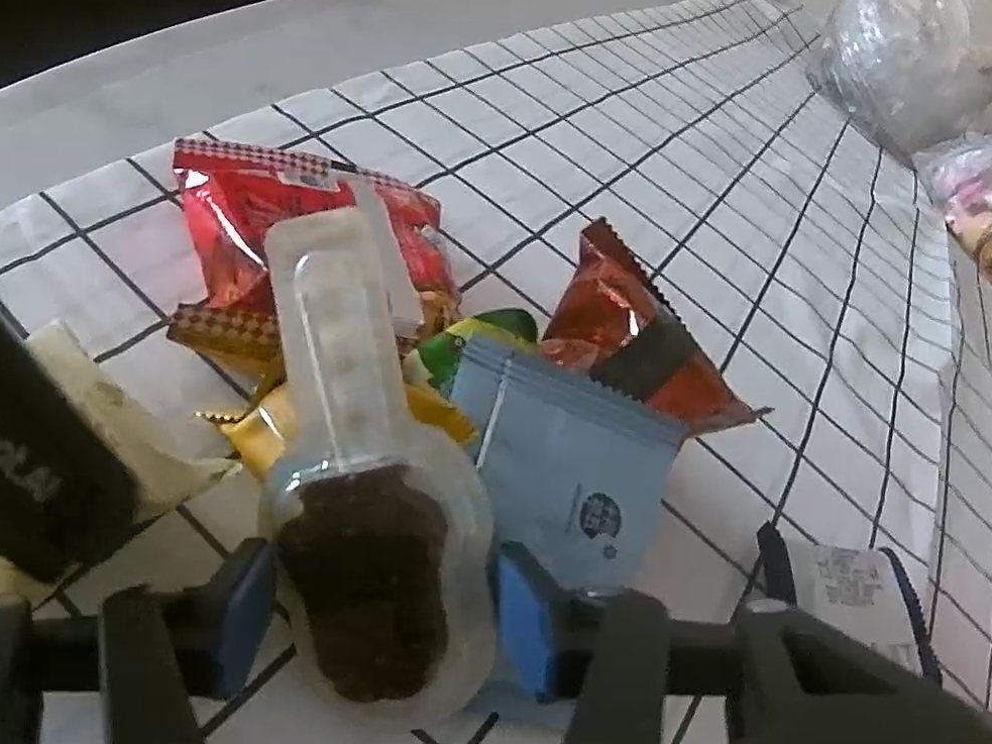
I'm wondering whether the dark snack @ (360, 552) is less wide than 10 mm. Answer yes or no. no
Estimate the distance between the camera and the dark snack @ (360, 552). 137 mm
